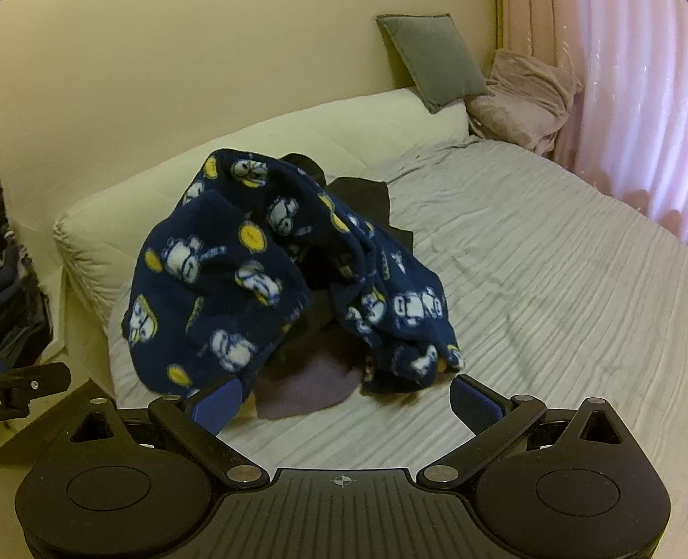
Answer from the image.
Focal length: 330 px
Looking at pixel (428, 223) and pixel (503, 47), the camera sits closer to pixel (428, 223).
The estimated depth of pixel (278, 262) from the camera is 32.1 centimetres.
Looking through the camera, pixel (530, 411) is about 7.9 centimetres away.
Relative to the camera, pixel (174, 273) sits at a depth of 32.1 centimetres.
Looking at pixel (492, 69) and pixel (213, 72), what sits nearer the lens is pixel (213, 72).
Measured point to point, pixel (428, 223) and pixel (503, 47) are 134.5 centimetres apart.
